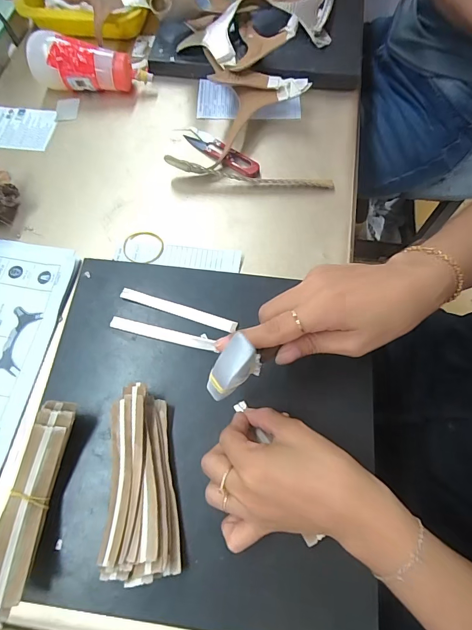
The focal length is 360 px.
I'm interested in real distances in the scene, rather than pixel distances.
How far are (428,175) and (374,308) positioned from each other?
53.3 cm

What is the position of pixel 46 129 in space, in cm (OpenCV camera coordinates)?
(-25.9, -25.3, 49.2)

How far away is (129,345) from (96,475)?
0.382ft

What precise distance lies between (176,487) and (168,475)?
0.012 metres

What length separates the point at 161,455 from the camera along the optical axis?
30.6cm

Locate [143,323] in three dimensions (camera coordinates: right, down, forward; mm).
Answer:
(-91, 8, 359)

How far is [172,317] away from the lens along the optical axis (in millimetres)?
361

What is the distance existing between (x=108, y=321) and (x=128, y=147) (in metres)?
0.258

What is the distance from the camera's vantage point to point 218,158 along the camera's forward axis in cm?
46.7

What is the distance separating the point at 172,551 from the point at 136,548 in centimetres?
2.8

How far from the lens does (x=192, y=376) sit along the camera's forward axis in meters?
0.340

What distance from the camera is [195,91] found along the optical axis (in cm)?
51.7

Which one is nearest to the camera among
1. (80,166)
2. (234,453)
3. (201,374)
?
(234,453)

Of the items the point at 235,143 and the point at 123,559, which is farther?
the point at 235,143

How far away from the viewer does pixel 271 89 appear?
0.465 metres

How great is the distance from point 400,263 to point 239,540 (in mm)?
240

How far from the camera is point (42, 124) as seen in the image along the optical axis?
496 mm

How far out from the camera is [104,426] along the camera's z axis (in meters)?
0.324

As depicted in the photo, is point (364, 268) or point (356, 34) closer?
point (364, 268)

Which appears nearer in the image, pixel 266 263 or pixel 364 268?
pixel 364 268

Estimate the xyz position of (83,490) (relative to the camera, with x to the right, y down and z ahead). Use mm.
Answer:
(-129, 148, 307)

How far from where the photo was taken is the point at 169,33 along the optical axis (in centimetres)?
52.1

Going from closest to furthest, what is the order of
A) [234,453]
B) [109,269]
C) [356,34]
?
[234,453] → [109,269] → [356,34]
